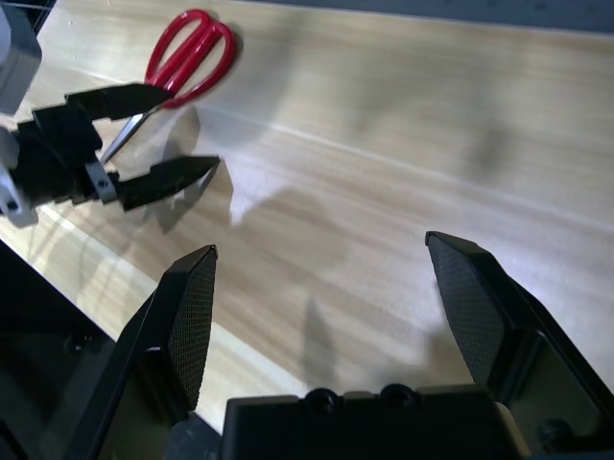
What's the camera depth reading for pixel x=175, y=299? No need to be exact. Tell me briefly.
The camera is separated from pixel x=175, y=299 by 93mm.
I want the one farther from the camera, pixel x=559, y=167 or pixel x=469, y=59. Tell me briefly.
Between pixel x=559, y=167 and pixel x=469, y=59, the one lying at greater depth is pixel x=469, y=59.
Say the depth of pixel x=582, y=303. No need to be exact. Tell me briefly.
From the viewpoint of this photo, pixel x=582, y=303 is 187mm away.
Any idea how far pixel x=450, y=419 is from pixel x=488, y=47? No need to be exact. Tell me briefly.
The direct distance between pixel x=450, y=419 and pixel x=488, y=47 works out to 240mm.
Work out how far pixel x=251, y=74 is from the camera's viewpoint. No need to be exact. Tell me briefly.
Relative to the camera, pixel x=251, y=74 sits at a depth of 295mm.
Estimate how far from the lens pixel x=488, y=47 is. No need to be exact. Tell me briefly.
Pixel x=488, y=47 has a depth from the camera of 231mm.
